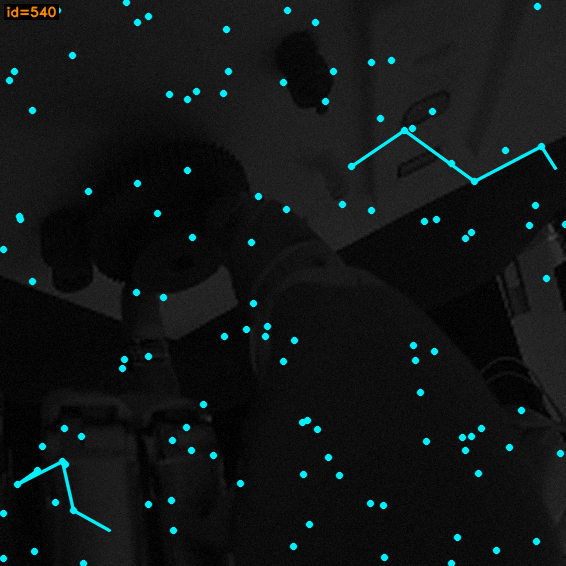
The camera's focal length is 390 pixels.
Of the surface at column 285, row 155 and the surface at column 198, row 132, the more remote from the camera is the surface at column 285, row 155.
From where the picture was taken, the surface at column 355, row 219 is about 243 millimetres away.
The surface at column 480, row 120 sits 188 millimetres from the camera.
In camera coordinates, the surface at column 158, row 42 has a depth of 97 millimetres.
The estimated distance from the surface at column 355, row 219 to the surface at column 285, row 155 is 91 millimetres.
